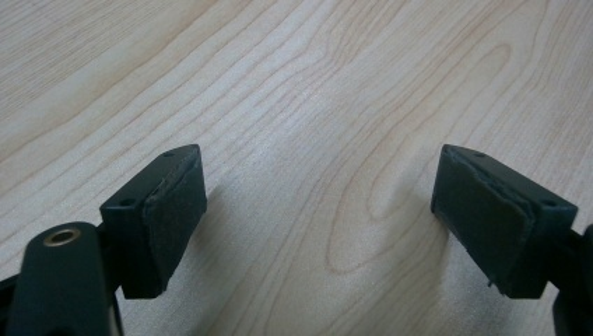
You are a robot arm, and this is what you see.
How far does the point at <284, 206> lie from the point of view of this shot, in centimetres? Reply in plain English.
It's 10.4 centimetres away.
Checking: how far is the point at <161, 300> from my camera right now, in centimetres? Reply in plain English.
9.2 centimetres, roughly.
Which is the closer of the two, the point at <79, 30> or the point at <544, 270>? Reply in plain English.
The closer one is the point at <544, 270>.
Is the point at <97, 196> further back in the scene than the point at <161, 261>? Reply YES or NO.
YES
